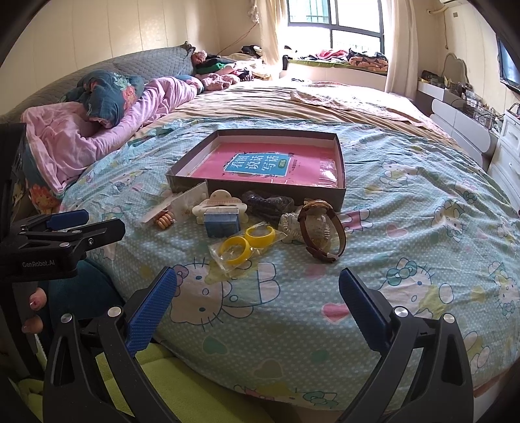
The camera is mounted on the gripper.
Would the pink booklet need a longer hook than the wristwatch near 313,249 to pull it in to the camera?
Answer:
yes
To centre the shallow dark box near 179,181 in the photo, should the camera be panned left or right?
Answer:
left
